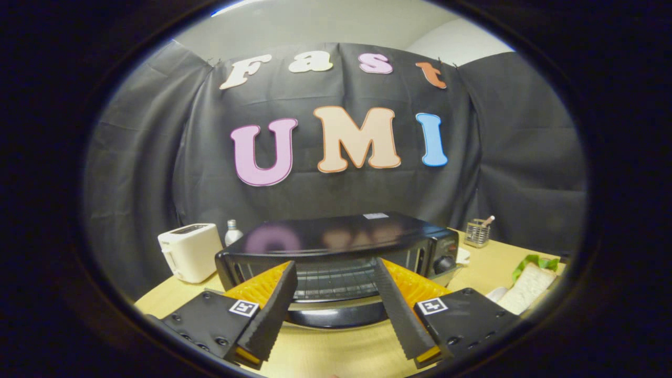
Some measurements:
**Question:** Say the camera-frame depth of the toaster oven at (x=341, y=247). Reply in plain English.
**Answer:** 179 millimeters, roughly.

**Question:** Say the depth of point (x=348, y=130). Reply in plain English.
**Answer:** 659 millimeters, roughly.

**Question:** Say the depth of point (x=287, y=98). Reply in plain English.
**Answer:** 624 millimeters, roughly.

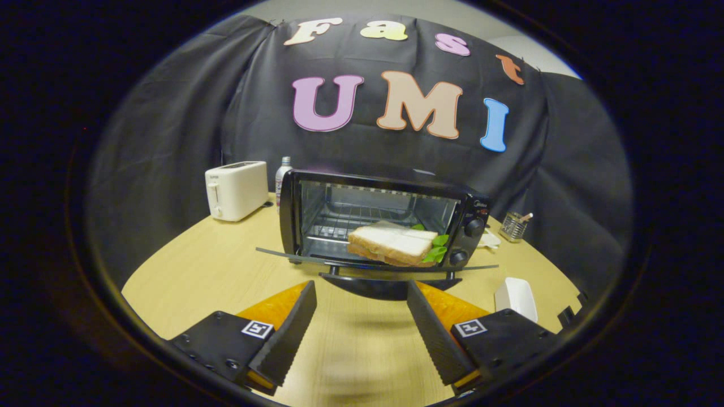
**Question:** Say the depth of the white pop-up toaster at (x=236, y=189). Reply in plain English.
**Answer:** 388 millimeters, roughly.

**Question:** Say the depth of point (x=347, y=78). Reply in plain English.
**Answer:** 567 millimeters, roughly.

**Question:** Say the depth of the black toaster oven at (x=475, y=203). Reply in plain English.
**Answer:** 239 millimeters, roughly.

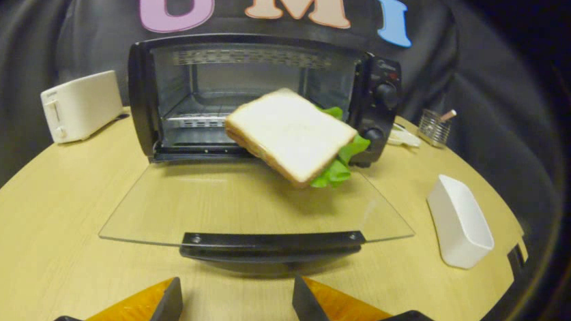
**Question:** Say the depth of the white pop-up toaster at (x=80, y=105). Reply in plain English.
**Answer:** 295 millimeters, roughly.

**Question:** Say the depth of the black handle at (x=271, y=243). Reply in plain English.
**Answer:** 134 millimeters, roughly.

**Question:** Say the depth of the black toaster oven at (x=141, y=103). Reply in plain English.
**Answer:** 201 millimeters, roughly.

